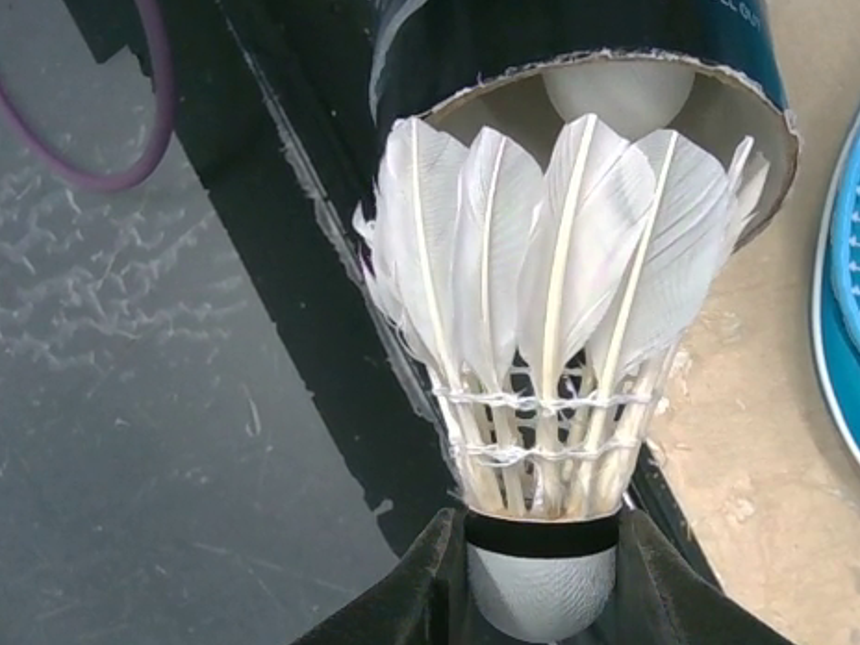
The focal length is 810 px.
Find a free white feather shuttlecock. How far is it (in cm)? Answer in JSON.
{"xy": [540, 273], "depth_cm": 11.5}
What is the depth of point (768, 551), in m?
0.339
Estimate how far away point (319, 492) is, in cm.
37.2
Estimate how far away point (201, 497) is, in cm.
38.7
